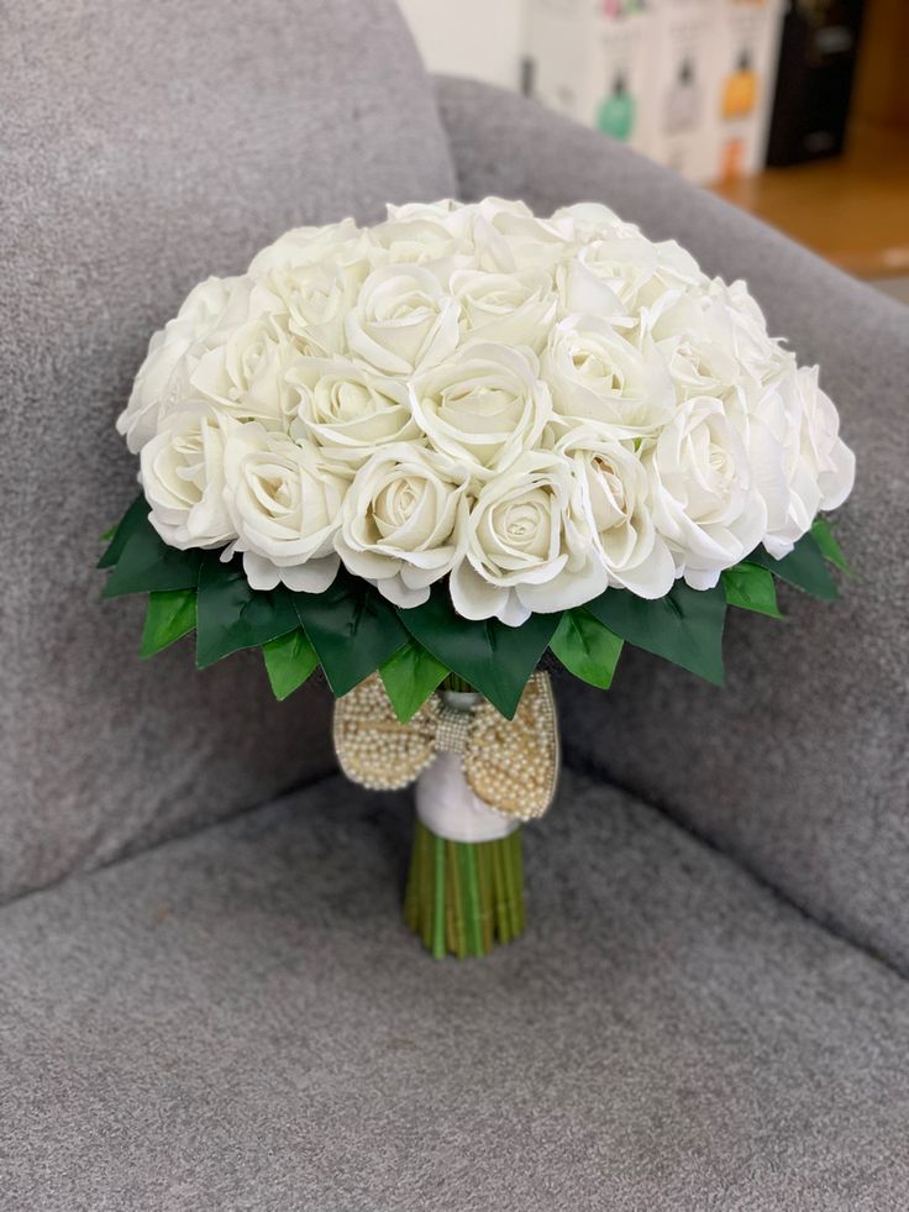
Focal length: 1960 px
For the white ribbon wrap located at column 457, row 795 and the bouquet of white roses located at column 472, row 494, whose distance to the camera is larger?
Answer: the white ribbon wrap
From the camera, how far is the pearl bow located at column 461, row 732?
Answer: 812 millimeters
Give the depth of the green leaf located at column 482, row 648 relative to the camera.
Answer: 729 millimeters
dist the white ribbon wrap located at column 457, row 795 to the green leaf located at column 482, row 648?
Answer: 134 millimeters
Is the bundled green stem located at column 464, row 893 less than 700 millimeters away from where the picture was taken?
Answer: no
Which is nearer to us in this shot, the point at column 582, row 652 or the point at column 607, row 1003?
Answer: the point at column 582, row 652
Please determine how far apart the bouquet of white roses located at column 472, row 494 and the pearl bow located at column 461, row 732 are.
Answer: 139 millimeters
